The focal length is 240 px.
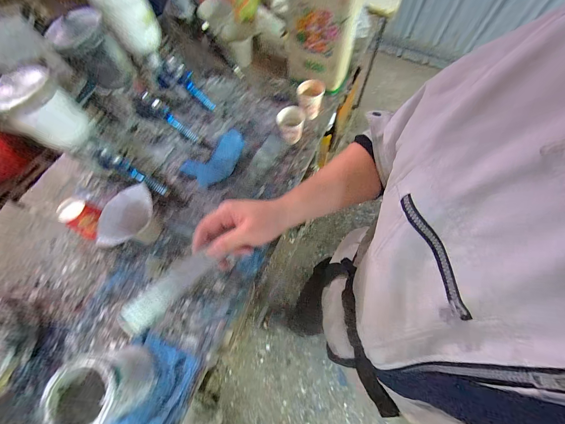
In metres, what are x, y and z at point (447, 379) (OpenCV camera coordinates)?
(0.145, 0.147, 0.209)

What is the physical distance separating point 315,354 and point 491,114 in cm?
138.9

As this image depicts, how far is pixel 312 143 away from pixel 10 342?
2.611ft

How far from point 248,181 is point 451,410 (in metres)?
0.55

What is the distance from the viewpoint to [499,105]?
181 millimetres

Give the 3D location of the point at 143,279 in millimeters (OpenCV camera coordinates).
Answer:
(-321, 156, 548)

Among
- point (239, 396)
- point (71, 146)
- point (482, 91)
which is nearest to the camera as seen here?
point (482, 91)

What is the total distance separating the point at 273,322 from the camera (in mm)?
1343

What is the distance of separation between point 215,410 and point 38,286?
100.8 cm

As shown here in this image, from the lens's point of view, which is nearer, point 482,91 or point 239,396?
point 482,91

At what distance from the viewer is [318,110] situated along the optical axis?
27.29 inches

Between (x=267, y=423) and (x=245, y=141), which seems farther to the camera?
(x=267, y=423)

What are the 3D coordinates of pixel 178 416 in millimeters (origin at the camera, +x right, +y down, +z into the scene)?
(-199, 389, 453)

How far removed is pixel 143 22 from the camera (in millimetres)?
528

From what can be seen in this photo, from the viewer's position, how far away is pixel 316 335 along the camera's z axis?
1.31 metres

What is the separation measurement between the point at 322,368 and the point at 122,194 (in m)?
1.28

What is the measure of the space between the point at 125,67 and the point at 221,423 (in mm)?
1486

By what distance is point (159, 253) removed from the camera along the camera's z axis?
0.57 meters

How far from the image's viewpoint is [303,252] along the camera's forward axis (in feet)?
5.00

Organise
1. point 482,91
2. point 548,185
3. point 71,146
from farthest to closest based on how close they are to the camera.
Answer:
point 71,146 > point 482,91 > point 548,185

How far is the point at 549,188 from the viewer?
0.509 ft

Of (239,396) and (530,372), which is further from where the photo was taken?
(239,396)

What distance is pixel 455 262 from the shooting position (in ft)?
0.70
